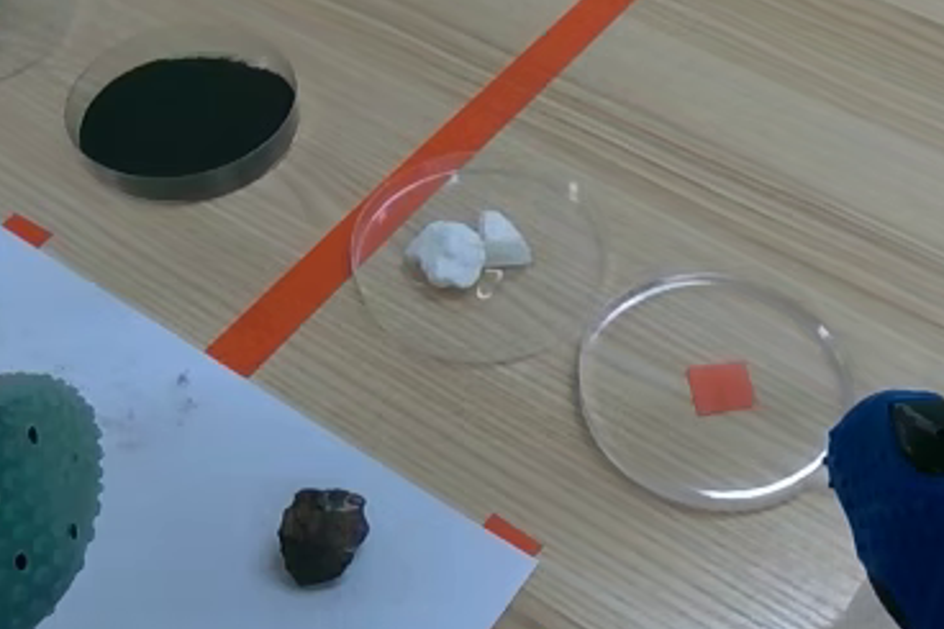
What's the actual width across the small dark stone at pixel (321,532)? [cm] 2.4
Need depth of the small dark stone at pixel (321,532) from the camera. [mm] 284
